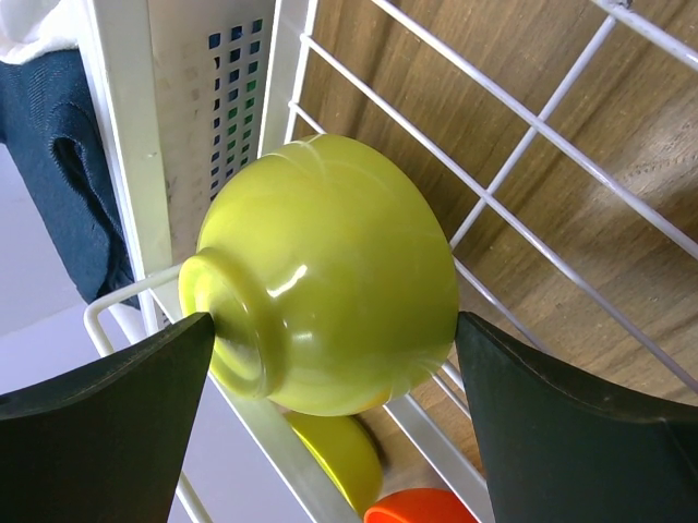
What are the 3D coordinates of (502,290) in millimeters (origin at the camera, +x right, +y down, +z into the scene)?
(66, 10, 189)

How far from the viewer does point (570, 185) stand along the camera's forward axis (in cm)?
14.8

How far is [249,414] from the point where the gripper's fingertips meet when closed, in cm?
5.9

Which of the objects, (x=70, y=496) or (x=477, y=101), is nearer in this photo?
(x=70, y=496)

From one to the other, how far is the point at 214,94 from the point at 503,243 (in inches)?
5.89

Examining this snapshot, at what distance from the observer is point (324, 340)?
0.119 metres

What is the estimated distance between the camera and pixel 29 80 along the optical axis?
0.166m

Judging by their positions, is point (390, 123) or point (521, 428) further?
point (390, 123)

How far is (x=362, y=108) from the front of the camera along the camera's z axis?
0.202 m

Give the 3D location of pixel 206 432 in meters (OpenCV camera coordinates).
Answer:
(-0.191, 0.218, 0.559)

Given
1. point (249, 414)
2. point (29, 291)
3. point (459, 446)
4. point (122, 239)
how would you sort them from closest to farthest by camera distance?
1. point (249, 414)
2. point (122, 239)
3. point (459, 446)
4. point (29, 291)

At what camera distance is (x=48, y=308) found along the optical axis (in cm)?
57.9

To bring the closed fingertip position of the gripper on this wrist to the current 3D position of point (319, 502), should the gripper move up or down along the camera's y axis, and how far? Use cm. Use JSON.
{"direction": "down", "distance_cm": 7.1}

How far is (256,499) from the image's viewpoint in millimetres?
528

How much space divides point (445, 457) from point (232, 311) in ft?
0.387

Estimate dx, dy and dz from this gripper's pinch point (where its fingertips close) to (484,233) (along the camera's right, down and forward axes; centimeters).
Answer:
(6.3, -3.3, 3.3)

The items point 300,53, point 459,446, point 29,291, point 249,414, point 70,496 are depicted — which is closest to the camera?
point 70,496

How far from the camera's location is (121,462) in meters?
0.089

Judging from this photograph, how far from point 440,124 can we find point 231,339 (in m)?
0.118

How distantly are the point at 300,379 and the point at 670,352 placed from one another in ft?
0.418

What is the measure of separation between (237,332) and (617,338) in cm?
13.8

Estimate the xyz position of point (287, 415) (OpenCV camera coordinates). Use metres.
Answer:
(-0.051, 0.117, 0.334)

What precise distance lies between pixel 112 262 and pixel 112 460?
0.688 feet

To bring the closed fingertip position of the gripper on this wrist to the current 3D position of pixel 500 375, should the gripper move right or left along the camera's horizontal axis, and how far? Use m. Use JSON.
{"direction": "right", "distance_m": 0.043}

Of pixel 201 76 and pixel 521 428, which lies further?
pixel 201 76

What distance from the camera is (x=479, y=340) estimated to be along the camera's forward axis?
0.400ft

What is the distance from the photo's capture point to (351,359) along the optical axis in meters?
0.122
